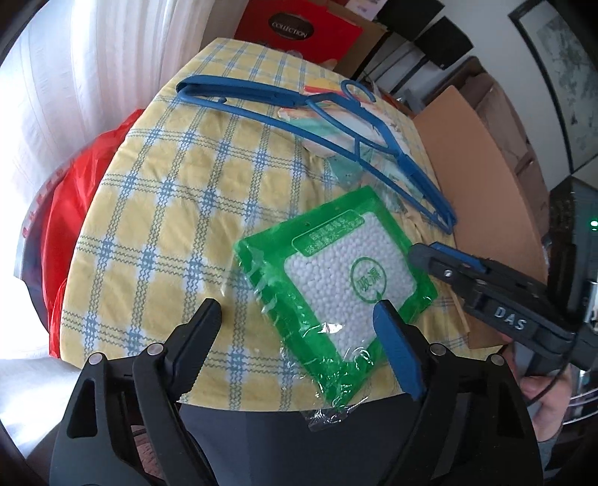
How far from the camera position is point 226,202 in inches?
5.62

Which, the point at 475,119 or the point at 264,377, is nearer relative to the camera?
the point at 264,377

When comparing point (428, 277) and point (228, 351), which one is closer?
point (228, 351)

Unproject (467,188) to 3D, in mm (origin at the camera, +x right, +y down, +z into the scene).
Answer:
(228, -69, 241)

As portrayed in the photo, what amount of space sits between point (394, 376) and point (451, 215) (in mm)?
213

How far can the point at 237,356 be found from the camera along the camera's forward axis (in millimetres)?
112

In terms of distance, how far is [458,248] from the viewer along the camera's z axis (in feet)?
0.81

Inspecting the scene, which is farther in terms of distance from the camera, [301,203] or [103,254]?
[301,203]

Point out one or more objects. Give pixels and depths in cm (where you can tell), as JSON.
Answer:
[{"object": "yellow checked tablecloth", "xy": [168, 194], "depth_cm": 12.8}, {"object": "blue hanger", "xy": [318, 123]}, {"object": "red plastic bag", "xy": [75, 209]}, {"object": "paper hand fan", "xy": [347, 135]}]

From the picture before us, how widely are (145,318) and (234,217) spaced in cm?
8.2

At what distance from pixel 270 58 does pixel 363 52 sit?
0.49 metres

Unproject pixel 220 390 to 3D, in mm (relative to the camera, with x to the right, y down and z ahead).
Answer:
(-42, 81, 101)

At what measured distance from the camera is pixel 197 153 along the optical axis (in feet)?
0.47

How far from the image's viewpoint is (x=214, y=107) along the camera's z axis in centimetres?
15.2

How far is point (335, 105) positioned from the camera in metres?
0.24

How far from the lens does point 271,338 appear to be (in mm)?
123

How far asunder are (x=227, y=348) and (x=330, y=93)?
256 mm

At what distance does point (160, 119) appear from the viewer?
143 mm
